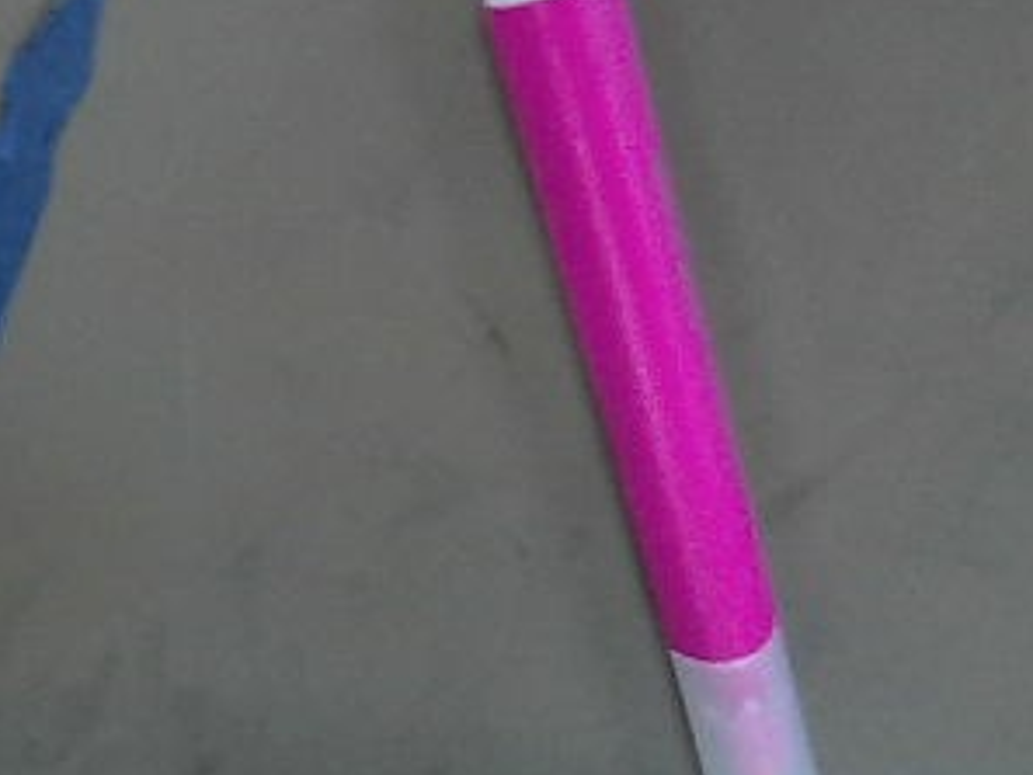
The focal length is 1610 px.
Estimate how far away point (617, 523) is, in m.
0.223
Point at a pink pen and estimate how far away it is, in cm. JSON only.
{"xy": [561, 26], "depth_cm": 18.8}
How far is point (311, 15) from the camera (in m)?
0.196
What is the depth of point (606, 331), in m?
0.203
